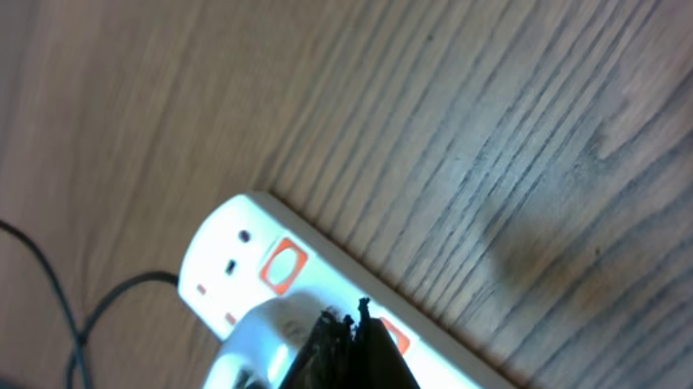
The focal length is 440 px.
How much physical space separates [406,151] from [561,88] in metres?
0.063

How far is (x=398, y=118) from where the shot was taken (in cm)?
18.2

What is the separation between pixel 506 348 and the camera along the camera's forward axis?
16.6 centimetres

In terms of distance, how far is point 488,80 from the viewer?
0.531 ft

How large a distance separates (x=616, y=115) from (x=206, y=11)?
8.13 inches

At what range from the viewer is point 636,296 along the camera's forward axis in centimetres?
14.2

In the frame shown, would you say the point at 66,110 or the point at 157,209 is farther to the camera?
the point at 66,110

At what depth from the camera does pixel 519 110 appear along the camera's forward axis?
0.157 m

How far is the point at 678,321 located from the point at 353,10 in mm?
169

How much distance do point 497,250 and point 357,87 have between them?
91 mm

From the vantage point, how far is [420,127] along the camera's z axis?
0.177 meters

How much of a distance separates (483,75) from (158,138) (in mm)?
196

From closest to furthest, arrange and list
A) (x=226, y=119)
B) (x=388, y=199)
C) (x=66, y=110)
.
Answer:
(x=388, y=199), (x=226, y=119), (x=66, y=110)

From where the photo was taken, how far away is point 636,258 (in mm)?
142

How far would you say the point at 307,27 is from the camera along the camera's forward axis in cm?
20.3

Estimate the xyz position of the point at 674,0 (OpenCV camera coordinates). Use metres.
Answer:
(0.103, -0.061, 0.130)

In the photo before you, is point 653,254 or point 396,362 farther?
point 653,254

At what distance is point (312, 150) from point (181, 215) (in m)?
0.103

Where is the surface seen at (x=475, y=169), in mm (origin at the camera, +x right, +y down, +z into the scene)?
(50, -10, 167)

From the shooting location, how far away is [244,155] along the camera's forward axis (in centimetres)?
22.9

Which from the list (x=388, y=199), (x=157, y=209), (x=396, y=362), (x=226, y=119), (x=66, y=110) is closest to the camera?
(x=396, y=362)

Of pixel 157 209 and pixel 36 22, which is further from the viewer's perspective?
pixel 36 22

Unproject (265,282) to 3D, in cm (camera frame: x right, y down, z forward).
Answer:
(-3.5, 3.9, 19.3)
